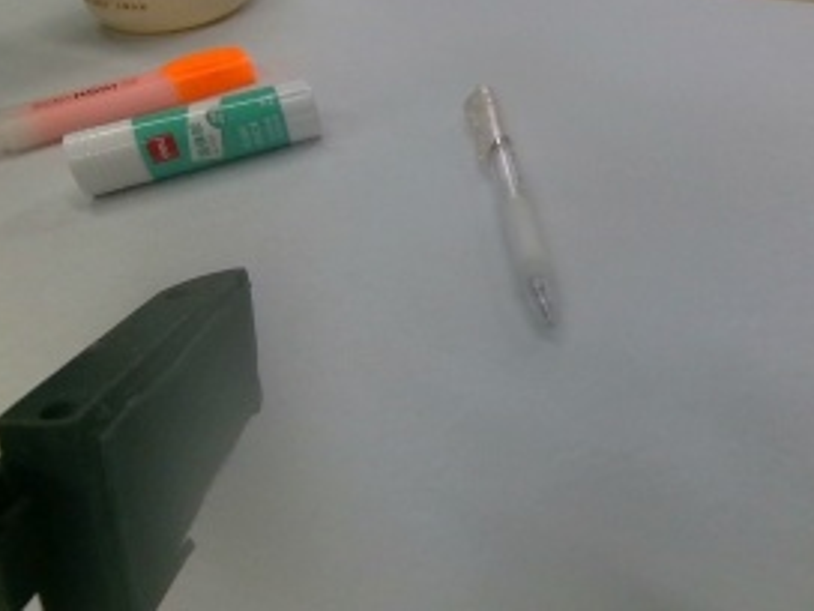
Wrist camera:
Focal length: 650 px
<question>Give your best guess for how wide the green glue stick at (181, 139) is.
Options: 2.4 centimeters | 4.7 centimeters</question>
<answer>2.4 centimeters</answer>
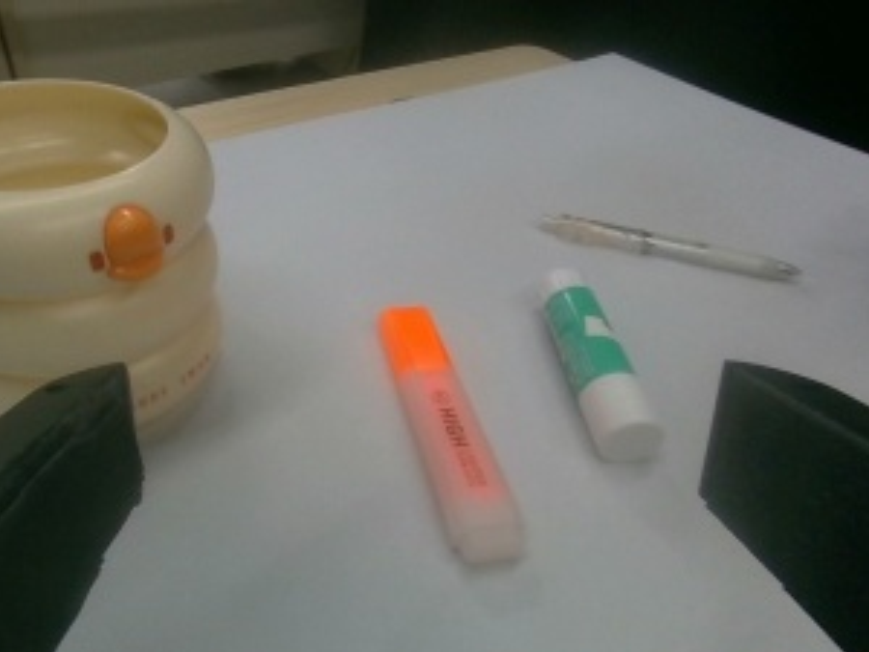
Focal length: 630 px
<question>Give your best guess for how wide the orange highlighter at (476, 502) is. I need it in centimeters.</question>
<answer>2.3 centimeters</answer>
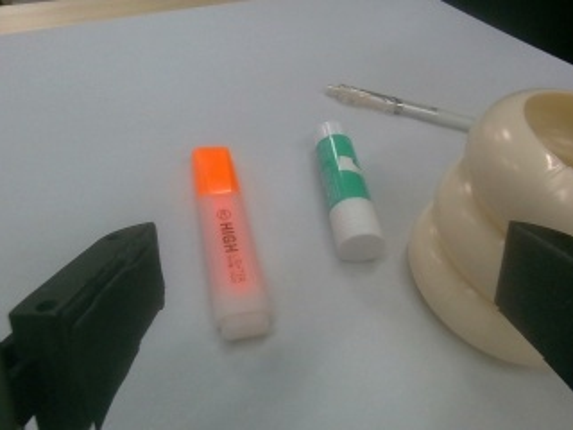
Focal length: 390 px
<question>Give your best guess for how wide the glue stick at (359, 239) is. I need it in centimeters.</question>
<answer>2.3 centimeters</answer>
